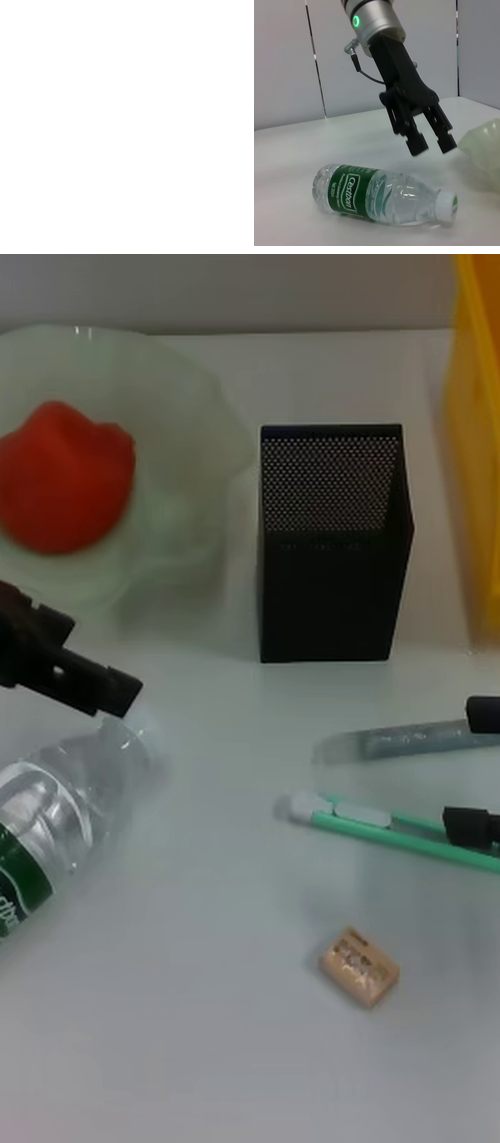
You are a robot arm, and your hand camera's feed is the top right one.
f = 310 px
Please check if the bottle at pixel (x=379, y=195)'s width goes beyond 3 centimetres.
yes
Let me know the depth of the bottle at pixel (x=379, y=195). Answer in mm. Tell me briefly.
Along the camera's viewing axis, the bottle at pixel (x=379, y=195) is 354 millimetres out.
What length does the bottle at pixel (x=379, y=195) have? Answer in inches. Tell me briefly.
Measured end to end, the bottle at pixel (x=379, y=195) is approximately 7.1 inches.
